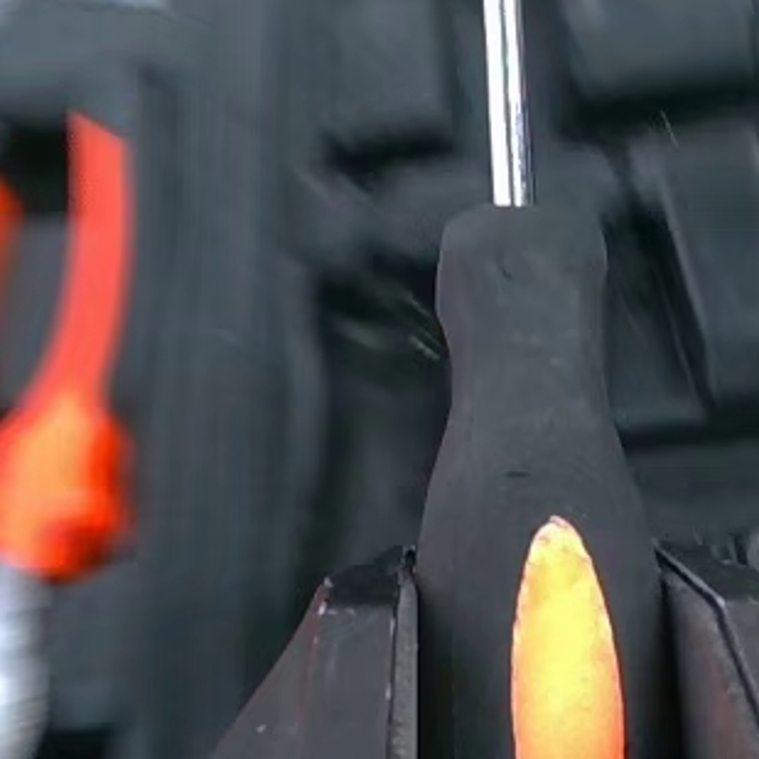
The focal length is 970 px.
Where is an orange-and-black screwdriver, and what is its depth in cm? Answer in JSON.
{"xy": [553, 671], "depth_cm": 7.5}
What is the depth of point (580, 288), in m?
0.10
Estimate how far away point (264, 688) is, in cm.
6.9
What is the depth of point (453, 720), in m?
0.08
